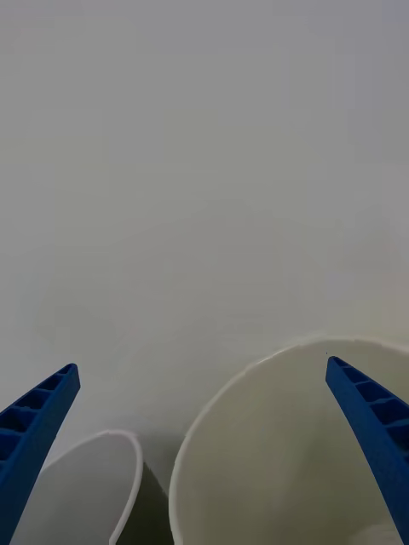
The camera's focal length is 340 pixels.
- d(the spot at pixel [98, 487], the spot at pixel [232, 418]) (mm): 196
- d(the light green bin seen at [282, 451], the gray bin seen at [95, 490]) (mm): 226
- d(the spot at pixel [326, 209], the spot at pixel [112, 180]) (mm): 202
- d(the spot at pixel [123, 114], the spot at pixel [290, 249]) (mm): 198
